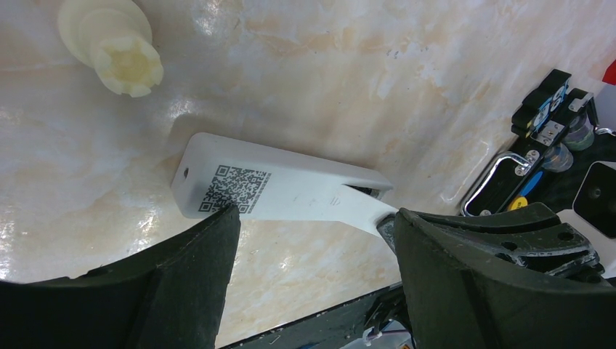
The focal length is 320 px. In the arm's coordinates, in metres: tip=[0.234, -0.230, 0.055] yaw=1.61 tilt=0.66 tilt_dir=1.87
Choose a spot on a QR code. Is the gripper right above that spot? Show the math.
QR code: pixel (238, 185)
Going straight down, the gripper lands at: (286, 188)
Gap right in the image ≈ -0.024 m
Gap up in the image ≈ 0.015 m
Image right, in the arm's axes = (cos(yaw), sin(yaw)) = (cos(1.61), sin(1.61)) = (-0.039, 0.999)
Image up, in the arm's axes = (-sin(yaw), cos(yaw)) = (-0.999, -0.039)
Move = gap right × image right + gap up × image up = -0.024 × (-0.039, 0.999) + 0.015 × (-0.999, -0.039) = (-0.014, -0.025) m
Goal = tip + move = (0.234, -0.230) + (-0.014, -0.025) = (0.220, -0.255) m
Length of the move = √((-0.014)² + (-0.025)²) = 0.029 m
Lined up (within 0.02 m)? 0.029 ≥ 0.02, so no
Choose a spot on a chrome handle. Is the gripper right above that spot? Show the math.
Chrome handle: pixel (508, 155)
Going straight down, the gripper lands at: (286, 188)
Gap right in the image ≈ 0.322 m
Gap up in the image ≈ -0.125 m, ignoring height (the point only appears above the landing spot because of the viewpoint)
Image right, in the arm's axes = (cos(yaw), sin(yaw)) = (cos(1.61), sin(1.61)) = (-0.039, 0.999)
Image up, in the arm's axes = (-sin(yaw), cos(yaw)) = (-0.999, -0.039)
Move = gap right × image right + gap up × image up = 0.322 × (-0.039, 0.999) + (-0.125) × (-0.999, -0.039) = (0.112, 0.327) m
Goal = tip + move = (0.234, -0.230) + (0.112, 0.327) = (0.346, 0.097) m
Length of the move = √(0.112² + 0.327²) = 0.346 m
Lined up (within 0.02 m)? 0.346 ≥ 0.02, so no
